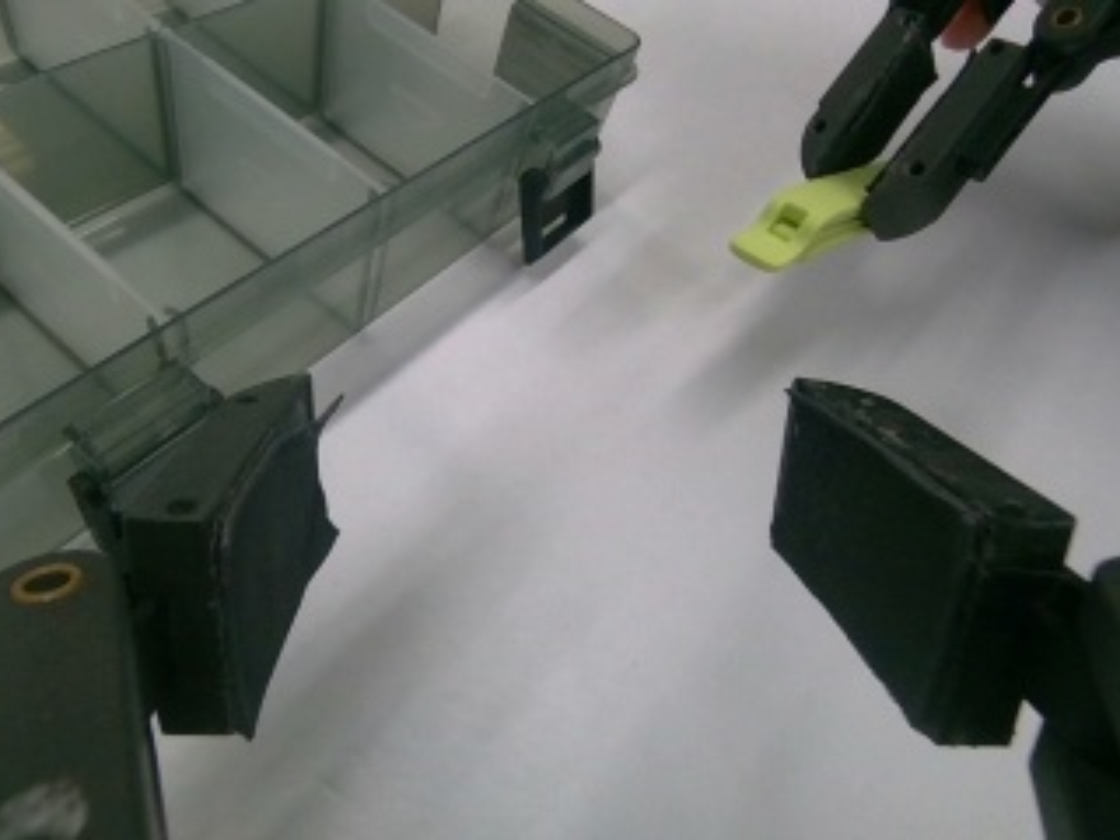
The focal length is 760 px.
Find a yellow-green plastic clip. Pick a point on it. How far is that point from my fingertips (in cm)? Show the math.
Where the fingertips would meet: at (540, 433), depth ~ 11.2 cm
Yellow-green plastic clip: at (810, 218), depth ~ 15.9 cm
Forward = object depth - fingertip depth = 15.9 - 11.2 = 4.7 cm
Right of the fingertips ~ 6.1 cm
Down from the fingertips ~ -4.4 cm
Distance = sqrt(forward**2 + right**2 + down**2) = sqrt(4.7**2 + 6.1**2 + (-4.4)**2) = 8.9 cm
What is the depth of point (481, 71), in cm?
17.0
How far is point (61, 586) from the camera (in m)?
0.070
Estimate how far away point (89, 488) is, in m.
0.112
